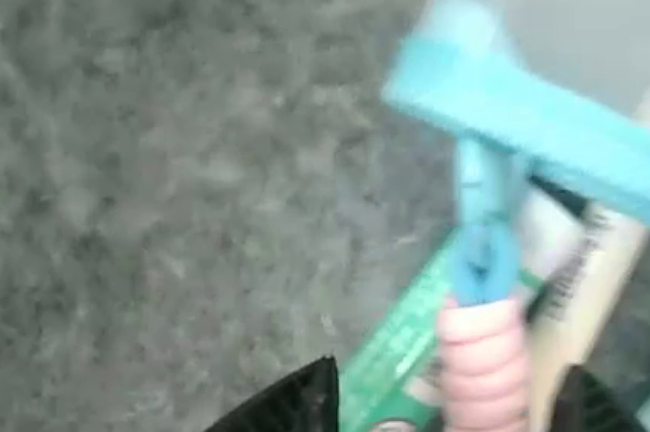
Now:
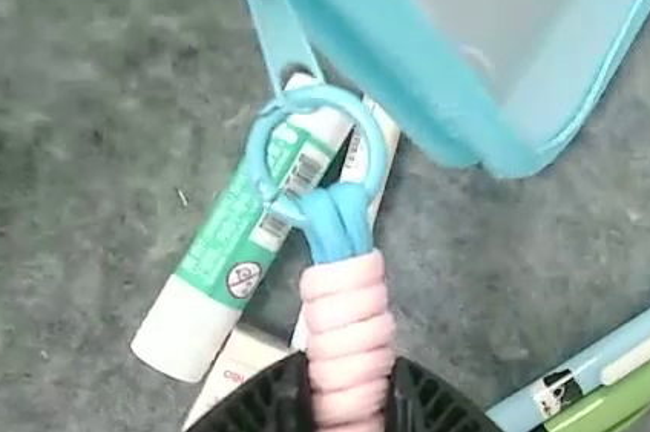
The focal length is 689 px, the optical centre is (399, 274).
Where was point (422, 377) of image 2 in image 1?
on the gripper
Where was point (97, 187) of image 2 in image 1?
[221, 307]
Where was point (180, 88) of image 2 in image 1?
[337, 186]
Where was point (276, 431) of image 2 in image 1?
on the gripper
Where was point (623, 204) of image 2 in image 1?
out of view
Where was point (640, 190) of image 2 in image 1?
out of view
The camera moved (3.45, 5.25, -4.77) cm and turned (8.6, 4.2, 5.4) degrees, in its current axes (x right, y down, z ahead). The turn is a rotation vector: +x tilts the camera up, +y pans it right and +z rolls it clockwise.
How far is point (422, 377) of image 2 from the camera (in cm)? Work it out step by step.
Same point in image 1: it moves with the camera, so can't triangulate
Depth ~ 12.8 cm
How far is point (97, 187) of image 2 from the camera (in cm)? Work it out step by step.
Same point in image 1: (221, 307)
Lens distortion: small
Without the rotation = (221, 307) rotated by (-8.6, -4.2, -5.4) degrees = (171, 434)
Parallax in y = 434 - 187 = 247 px
Pixels from centre = 434 - 274 = 160 px
Depth = (focal length * move down - pixels from centre * move ahead) / parallax = (689 * 5.25 - 160 * (-4.77)) / 247 = (3617.25 - (-763.2)) / 247 = 4380.45 / 247 = 17.7 cm
